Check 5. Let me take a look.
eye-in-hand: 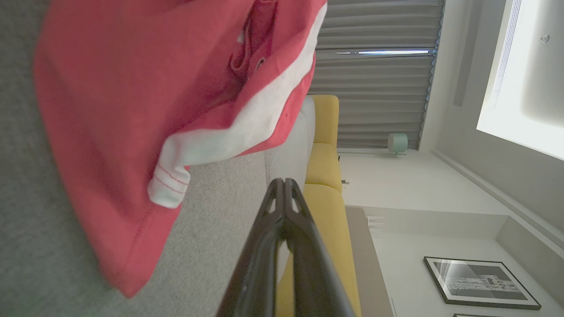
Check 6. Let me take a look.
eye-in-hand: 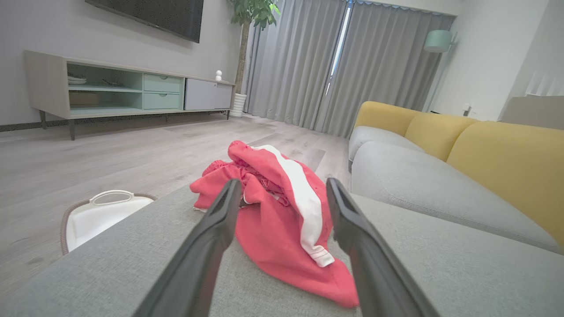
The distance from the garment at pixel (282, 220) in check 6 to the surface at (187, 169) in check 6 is 120cm.
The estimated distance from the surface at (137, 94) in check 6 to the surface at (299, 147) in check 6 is 155cm.
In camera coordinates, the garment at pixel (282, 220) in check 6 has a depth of 24cm.
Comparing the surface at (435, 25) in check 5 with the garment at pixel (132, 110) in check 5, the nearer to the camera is the garment at pixel (132, 110) in check 5.
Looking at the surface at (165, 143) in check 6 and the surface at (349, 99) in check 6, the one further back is the surface at (349, 99) in check 6.
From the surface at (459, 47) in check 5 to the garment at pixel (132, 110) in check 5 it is 402cm.
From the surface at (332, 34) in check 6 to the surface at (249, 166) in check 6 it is 372cm.
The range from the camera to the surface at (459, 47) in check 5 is 281cm.
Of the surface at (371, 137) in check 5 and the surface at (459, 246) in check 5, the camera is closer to the surface at (459, 246) in check 5.
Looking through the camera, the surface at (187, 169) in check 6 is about 130cm away.
